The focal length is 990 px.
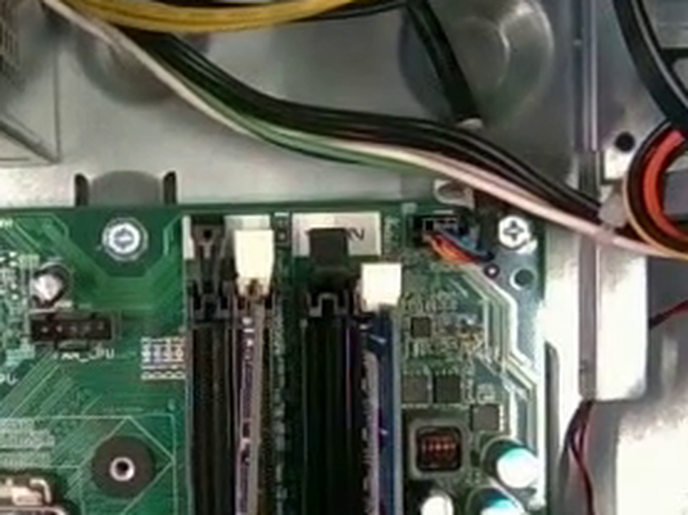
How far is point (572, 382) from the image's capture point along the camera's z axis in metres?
0.204

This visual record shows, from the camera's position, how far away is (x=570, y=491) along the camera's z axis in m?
0.202

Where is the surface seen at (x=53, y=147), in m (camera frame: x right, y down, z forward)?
(-0.056, -0.021, 0.184)

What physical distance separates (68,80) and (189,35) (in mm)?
26

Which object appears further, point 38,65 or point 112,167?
point 112,167

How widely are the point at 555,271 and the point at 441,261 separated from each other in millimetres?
26

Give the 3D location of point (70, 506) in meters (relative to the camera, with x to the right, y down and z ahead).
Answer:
(-0.052, 0.047, 0.179)

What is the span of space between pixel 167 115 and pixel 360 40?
0.134 feet

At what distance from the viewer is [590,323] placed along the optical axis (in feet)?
0.664

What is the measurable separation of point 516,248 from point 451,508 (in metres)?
0.050

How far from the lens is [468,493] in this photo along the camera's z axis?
0.188 metres

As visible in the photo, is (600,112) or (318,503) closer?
(318,503)

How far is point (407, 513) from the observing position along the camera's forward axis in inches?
7.18

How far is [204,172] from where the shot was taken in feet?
0.634

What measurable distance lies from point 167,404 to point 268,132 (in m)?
0.054

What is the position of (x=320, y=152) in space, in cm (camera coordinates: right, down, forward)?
(-0.5, -1.9, 18.2)

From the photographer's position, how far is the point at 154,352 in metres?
0.182

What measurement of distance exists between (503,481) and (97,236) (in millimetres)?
88

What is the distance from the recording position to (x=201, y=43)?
0.193 m

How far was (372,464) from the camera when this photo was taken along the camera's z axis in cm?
16.8

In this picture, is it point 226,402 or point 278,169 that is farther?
point 278,169
